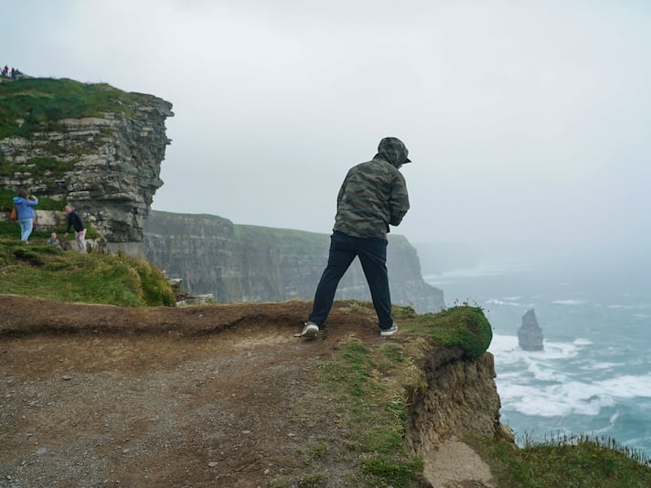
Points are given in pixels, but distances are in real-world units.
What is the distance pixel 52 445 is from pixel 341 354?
3.68 meters

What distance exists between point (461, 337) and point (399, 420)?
3.44 metres

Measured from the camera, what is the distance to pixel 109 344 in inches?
279

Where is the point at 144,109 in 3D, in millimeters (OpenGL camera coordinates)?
(-15045, 11210, -32776)

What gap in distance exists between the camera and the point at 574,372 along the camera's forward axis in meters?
76.8

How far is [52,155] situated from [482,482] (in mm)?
26616

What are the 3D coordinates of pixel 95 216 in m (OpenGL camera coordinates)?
(-13.88, 1.68, -23.94)

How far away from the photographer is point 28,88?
88.0 feet

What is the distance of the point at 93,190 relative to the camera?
2351 centimetres

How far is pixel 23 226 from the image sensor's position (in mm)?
16064

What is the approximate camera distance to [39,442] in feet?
13.4

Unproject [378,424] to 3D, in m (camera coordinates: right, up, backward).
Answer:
(0.60, -2.06, -4.41)

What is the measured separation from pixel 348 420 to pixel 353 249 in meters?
3.31

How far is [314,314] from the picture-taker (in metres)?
7.43

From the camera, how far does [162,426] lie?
4.43m

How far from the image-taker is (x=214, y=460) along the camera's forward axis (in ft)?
12.3

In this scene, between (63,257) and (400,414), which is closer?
(400,414)

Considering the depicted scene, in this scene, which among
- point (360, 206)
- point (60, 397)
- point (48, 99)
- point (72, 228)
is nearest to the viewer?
point (60, 397)

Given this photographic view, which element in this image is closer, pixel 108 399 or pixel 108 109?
pixel 108 399

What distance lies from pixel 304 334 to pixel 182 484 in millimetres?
4017

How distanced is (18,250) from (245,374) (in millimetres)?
11318

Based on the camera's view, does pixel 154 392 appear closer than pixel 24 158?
Yes

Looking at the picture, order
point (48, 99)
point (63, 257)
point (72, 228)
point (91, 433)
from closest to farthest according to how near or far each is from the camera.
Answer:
point (91, 433) < point (63, 257) < point (72, 228) < point (48, 99)
